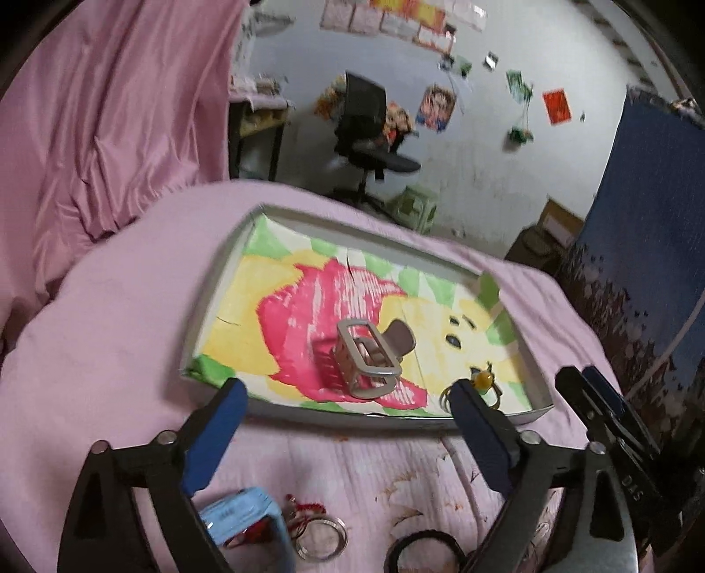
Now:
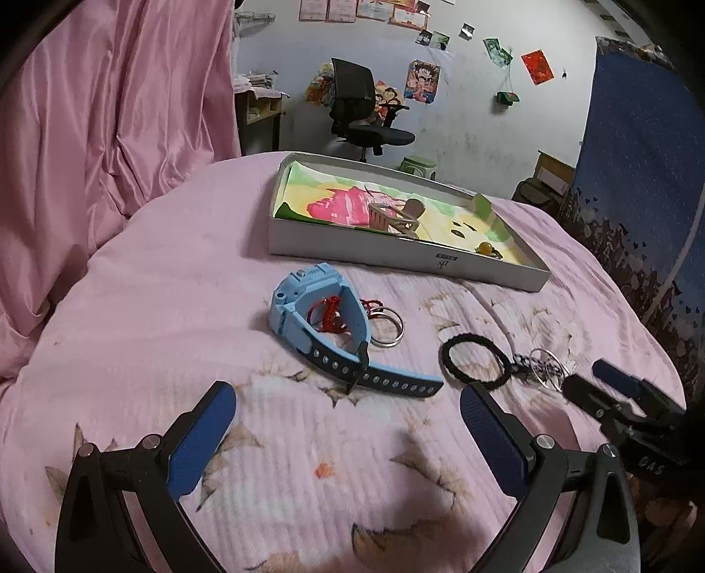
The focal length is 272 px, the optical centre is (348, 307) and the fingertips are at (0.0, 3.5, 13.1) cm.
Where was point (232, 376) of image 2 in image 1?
out of view
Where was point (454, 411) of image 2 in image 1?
out of view
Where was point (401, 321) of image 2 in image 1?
[344, 529]
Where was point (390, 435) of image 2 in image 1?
out of view
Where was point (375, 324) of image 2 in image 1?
[312, 535]
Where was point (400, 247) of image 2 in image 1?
[364, 420]
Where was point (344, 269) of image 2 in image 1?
[285, 440]
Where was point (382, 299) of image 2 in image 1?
[327, 495]
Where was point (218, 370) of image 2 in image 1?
out of view
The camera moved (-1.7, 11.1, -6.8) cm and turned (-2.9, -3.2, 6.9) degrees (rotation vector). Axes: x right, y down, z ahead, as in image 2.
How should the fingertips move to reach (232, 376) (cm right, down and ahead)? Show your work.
In image 1: out of view, so can't triangulate
Estimated depth: about 11.3 cm
Right of the camera: about -5.3 cm
Down from the camera: about 3.2 cm
From the fingertips = (right, down, depth) - fingertips = (-5.3, 3.2, 11.3) - (0.0, 3.5, 13.1) = (-5.3, -0.3, -1.8) cm
Between the fingers? no
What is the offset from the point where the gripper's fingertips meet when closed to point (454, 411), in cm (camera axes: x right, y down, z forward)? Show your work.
In image 1: out of view, so can't triangulate
Estimated depth: about 14.9 cm
Right of the camera: about 6.5 cm
Down from the camera: about 6.3 cm
From the fingertips = (right, down, depth) - fingertips = (6.5, 6.3, 14.9) - (0.0, 3.5, 13.1) = (6.5, 2.8, 1.8) cm
Between the fingers? no
